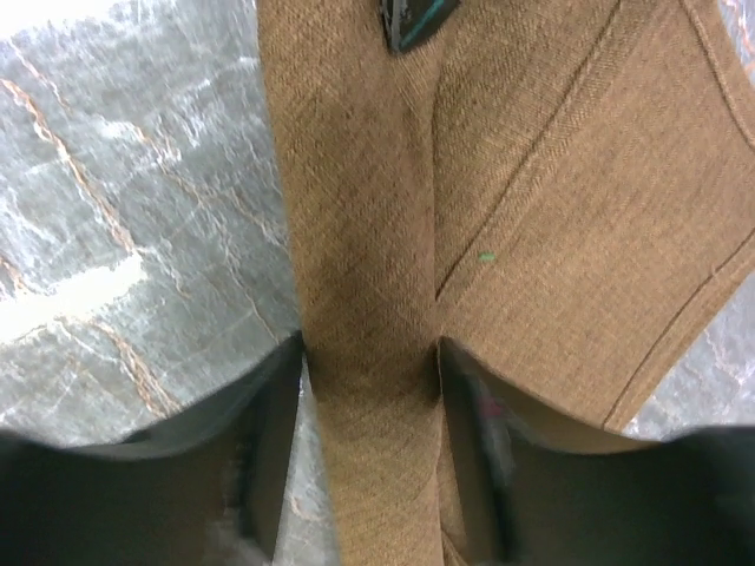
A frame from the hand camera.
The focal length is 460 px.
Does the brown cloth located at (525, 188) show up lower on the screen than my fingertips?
No.

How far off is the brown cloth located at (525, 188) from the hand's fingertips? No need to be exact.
8 centimetres.

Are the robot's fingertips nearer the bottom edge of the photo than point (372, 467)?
No.

